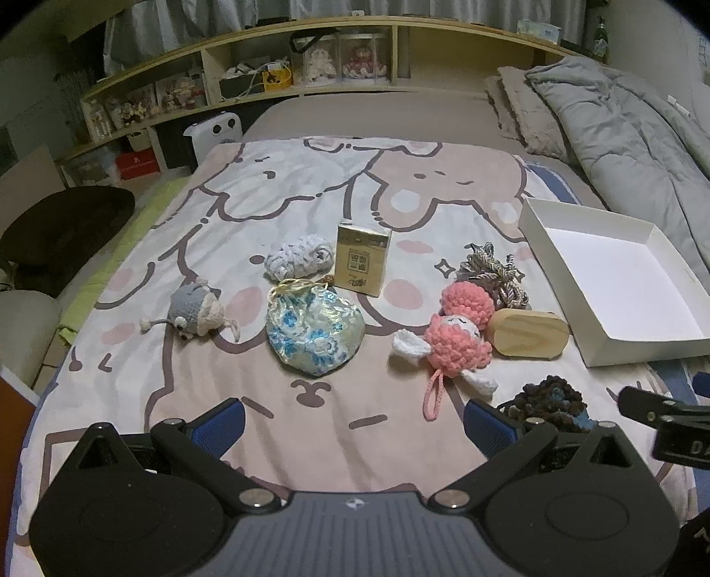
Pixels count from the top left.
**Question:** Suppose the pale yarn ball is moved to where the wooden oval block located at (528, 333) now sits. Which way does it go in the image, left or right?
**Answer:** right

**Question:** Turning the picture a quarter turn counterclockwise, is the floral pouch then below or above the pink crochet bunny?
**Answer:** below

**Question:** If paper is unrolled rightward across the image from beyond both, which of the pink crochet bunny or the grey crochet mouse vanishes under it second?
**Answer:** the pink crochet bunny

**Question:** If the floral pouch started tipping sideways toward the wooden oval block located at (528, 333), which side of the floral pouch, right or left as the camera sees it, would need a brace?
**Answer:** right

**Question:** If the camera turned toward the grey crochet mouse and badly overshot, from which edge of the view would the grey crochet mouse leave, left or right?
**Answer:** right

